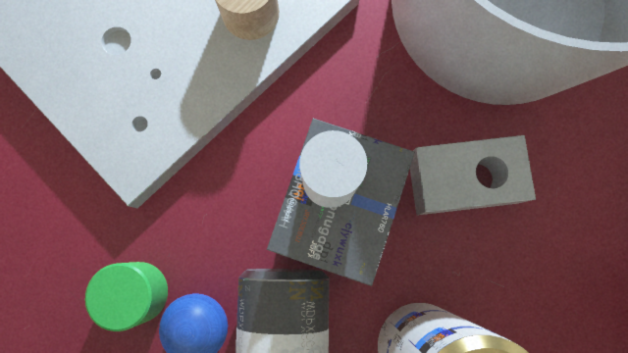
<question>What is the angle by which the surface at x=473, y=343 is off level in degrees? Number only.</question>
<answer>44</answer>
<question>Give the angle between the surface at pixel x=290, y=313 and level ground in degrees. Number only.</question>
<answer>12</answer>
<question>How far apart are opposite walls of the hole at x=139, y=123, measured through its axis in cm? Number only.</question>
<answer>1.0</answer>
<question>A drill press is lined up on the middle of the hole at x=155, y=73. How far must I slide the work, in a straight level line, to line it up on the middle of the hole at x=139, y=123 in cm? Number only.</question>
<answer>3.4</answer>
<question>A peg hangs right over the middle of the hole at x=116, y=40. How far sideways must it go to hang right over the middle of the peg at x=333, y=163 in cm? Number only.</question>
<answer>16.9</answer>
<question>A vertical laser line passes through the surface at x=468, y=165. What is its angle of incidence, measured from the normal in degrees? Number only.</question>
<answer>0</answer>
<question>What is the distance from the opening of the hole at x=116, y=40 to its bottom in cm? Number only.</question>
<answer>0.6</answer>
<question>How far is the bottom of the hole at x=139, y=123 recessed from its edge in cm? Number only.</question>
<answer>0.8</answer>
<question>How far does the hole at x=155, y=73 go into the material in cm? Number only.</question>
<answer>0.5</answer>
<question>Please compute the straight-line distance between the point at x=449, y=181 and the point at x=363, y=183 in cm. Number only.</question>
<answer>6.9</answer>
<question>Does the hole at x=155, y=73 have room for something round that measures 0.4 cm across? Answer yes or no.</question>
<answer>yes</answer>
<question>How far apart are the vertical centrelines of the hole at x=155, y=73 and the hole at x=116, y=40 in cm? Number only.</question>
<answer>3.5</answer>
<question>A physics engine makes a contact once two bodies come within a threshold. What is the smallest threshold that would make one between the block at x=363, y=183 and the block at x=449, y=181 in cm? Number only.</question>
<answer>1.0</answer>
